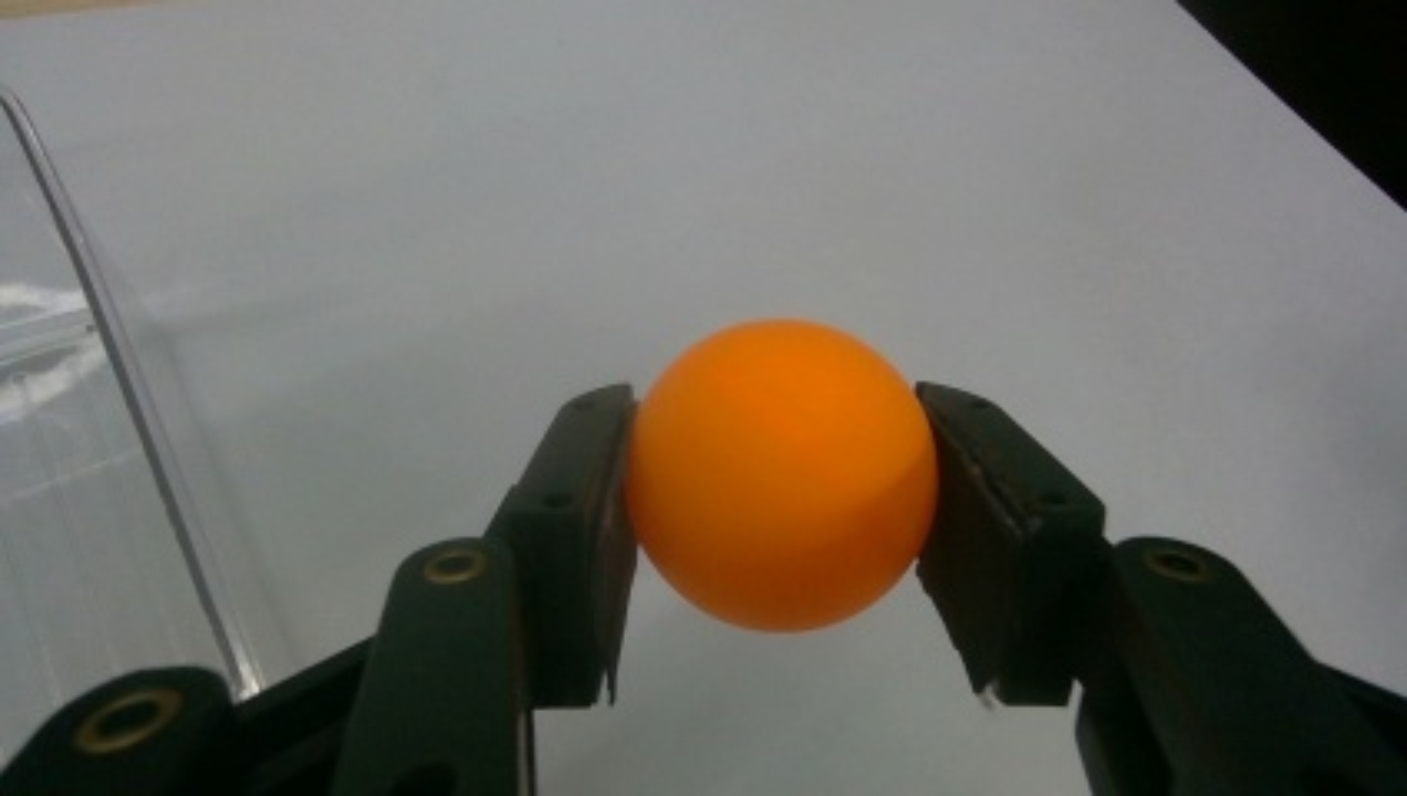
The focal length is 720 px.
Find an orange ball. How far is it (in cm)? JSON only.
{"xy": [784, 456], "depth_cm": 6.9}
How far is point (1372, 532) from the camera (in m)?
0.285
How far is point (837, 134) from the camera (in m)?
0.302
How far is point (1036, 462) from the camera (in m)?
0.070
